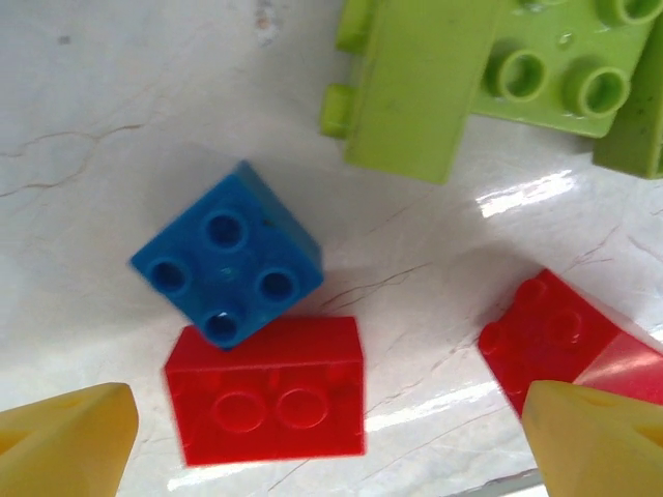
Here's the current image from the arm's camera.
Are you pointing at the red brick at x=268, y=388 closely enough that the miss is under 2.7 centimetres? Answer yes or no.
yes
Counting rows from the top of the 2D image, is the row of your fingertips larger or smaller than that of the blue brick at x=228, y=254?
The row number is larger for the fingertips.
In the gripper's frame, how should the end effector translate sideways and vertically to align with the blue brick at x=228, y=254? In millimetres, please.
You'd move 21 millimetres to the left and 33 millimetres up.
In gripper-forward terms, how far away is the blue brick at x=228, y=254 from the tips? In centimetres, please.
1.0 centimetres in the pointing direction.
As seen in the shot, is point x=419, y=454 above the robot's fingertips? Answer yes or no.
No.
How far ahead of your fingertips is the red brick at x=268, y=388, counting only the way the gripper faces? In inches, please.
Still 0.2 inches.
